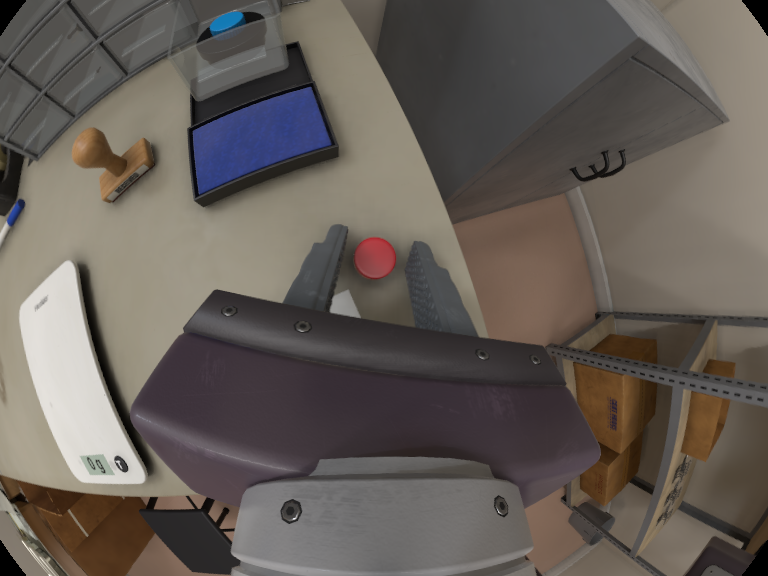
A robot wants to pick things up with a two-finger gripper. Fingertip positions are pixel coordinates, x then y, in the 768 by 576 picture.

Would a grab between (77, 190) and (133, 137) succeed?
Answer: Yes

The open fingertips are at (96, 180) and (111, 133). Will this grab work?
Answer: Yes

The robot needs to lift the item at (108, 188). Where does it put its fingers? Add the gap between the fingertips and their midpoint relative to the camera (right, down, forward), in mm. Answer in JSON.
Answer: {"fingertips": [[83, 190], [122, 122]], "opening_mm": 61, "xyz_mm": [-220, -103, 116]}

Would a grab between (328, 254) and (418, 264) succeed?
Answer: Yes

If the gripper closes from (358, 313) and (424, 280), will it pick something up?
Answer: No

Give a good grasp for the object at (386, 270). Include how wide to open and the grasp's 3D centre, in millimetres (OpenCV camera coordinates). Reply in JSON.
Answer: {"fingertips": [[346, 235], [401, 283]], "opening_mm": 50, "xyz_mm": [-7, -19, 189]}

